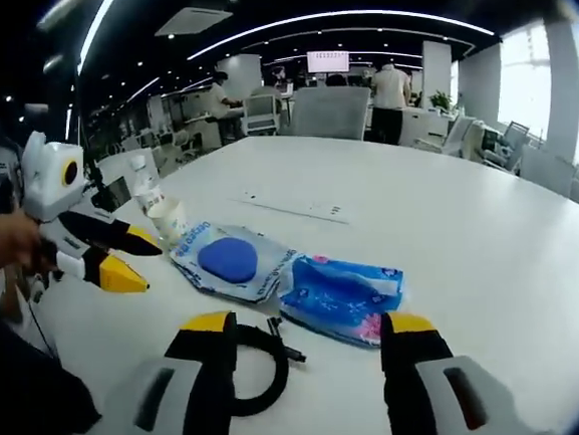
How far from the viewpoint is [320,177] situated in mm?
566

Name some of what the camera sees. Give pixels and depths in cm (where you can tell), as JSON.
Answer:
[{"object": "clear packet", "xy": [266, 285]}, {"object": "blue tissue pack", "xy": [344, 296], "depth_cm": 22.9}, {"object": "cable", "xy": [257, 369]}]

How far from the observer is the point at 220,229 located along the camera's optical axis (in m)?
0.377

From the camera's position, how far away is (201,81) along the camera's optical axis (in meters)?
4.548

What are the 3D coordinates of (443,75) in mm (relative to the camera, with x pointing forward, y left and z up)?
(3022, -3372, 3235)

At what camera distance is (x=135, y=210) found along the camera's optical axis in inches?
21.78

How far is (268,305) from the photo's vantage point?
0.851ft

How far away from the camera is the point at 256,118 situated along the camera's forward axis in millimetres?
2736

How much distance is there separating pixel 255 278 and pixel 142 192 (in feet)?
0.928

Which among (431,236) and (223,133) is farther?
(223,133)

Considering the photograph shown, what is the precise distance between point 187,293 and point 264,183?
367mm

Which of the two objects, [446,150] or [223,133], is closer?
[446,150]

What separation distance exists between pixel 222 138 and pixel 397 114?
295.1 cm

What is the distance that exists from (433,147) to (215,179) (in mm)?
1730

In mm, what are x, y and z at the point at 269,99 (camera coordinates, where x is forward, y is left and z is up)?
(2611, 297, 1618)

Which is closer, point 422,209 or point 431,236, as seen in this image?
point 431,236

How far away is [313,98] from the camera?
1.017 m

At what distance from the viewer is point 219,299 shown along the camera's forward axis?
0.273 m
